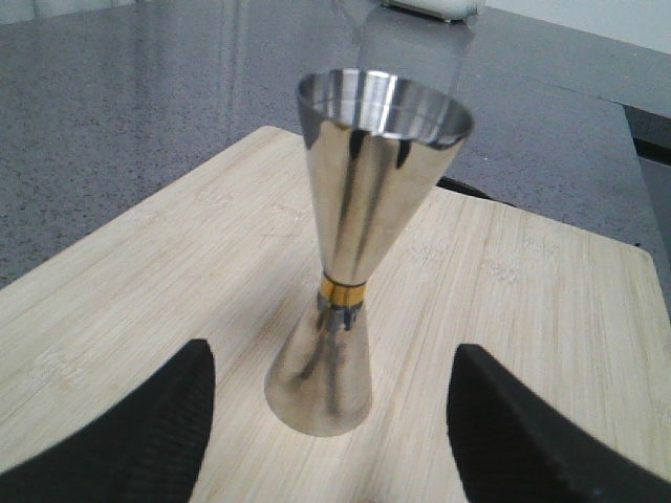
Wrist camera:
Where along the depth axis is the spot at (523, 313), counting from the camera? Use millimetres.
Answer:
About 263 millimetres
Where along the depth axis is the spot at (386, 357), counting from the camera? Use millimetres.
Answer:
About 221 millimetres
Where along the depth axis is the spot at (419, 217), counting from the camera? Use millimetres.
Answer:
About 328 millimetres
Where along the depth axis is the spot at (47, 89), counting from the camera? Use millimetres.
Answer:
About 416 millimetres
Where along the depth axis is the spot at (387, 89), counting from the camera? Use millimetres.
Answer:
About 154 millimetres
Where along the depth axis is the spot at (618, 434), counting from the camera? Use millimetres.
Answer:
About 207 millimetres
